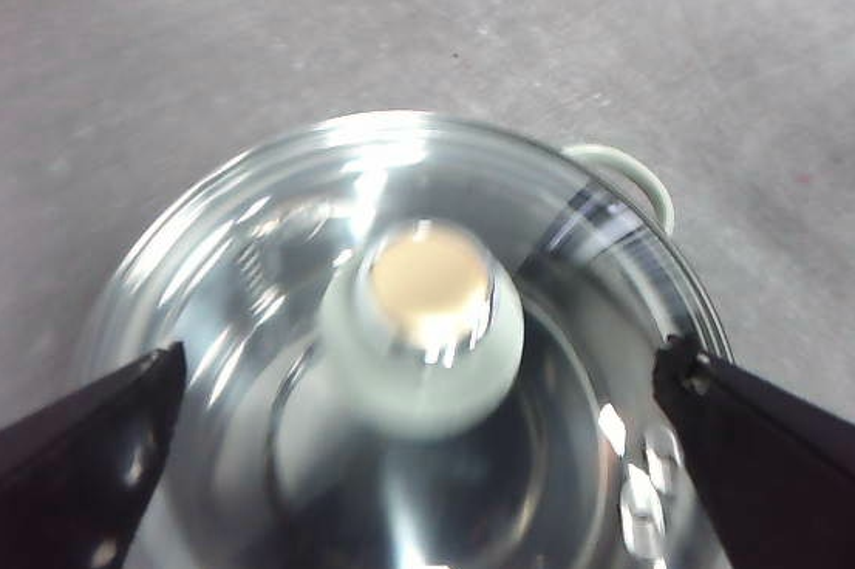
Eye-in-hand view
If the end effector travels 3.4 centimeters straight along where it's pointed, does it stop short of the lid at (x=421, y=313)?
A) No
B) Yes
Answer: B) Yes
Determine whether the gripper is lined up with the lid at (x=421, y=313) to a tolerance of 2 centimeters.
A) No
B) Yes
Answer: A) No
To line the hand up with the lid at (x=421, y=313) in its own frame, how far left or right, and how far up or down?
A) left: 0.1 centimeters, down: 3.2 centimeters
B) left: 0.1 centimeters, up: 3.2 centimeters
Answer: A) left: 0.1 centimeters, down: 3.2 centimeters
